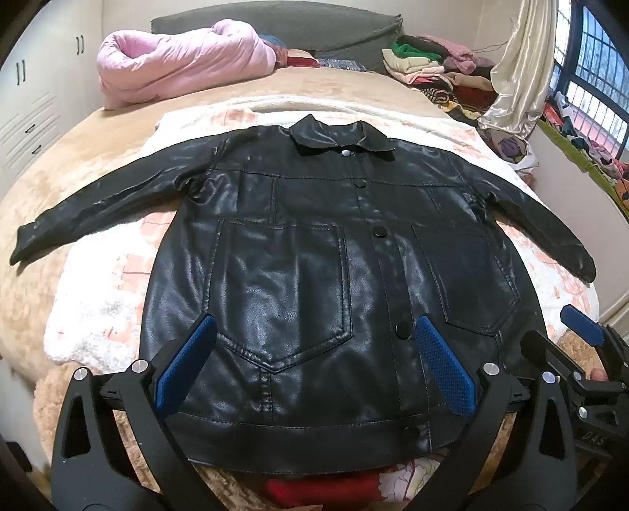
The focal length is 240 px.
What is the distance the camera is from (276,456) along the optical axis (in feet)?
0.424

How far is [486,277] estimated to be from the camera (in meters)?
0.242

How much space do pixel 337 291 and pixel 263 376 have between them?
98 millimetres

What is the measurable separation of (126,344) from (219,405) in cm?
11.0

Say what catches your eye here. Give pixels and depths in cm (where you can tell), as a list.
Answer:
- black leather jacket (307, 251): 23.6 cm
- rolled pink quilt (181, 59)
- bed (47, 188)
- cream curtain (518, 66)
- grey headboard (274, 23)
- window (593, 59)

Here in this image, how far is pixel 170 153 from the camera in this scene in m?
0.337

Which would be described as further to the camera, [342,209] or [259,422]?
[342,209]

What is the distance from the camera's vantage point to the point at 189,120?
1.515 ft

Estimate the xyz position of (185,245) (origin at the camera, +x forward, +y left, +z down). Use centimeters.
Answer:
(21.8, 12.8, -0.5)

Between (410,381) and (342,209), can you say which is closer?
(410,381)

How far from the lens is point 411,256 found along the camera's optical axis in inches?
9.84

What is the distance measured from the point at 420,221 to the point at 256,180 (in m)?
0.230

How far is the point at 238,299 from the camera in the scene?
0.198 m

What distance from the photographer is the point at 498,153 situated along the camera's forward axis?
46.31 inches

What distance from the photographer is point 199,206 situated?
27.2 cm

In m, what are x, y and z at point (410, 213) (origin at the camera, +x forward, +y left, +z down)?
(0.315, -0.134, -0.052)

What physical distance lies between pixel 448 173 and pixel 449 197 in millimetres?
76

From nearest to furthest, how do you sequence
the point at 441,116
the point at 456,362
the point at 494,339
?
the point at 456,362, the point at 494,339, the point at 441,116
